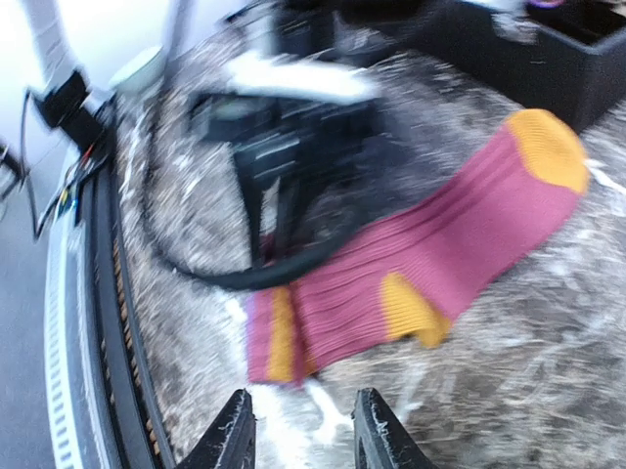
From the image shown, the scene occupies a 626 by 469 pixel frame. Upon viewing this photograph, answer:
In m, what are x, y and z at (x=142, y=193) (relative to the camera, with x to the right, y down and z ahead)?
(-0.168, -0.043, 0.320)

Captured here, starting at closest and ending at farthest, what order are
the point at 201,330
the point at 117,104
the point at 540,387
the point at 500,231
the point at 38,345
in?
the point at 540,387
the point at 500,231
the point at 201,330
the point at 38,345
the point at 117,104

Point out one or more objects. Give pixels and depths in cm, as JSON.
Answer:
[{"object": "cuff", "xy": [274, 333], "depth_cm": 16.3}]

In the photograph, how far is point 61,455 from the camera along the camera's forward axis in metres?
0.174

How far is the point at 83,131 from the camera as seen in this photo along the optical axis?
41.2 cm

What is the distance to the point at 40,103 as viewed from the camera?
33.2 cm

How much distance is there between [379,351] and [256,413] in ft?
0.243

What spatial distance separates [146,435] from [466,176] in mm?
260

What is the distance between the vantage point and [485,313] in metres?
0.152

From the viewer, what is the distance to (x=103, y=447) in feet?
0.562

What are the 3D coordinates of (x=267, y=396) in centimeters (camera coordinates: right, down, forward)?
(-2.0, 8.7, 16.7)

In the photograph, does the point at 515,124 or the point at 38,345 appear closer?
the point at 515,124

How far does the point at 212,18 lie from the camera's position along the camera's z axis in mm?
578

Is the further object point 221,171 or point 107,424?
point 221,171

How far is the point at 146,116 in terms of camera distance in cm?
43.9

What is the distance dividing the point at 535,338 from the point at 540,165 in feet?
0.344

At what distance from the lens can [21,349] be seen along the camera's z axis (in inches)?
10.08

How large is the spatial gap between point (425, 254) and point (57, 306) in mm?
333
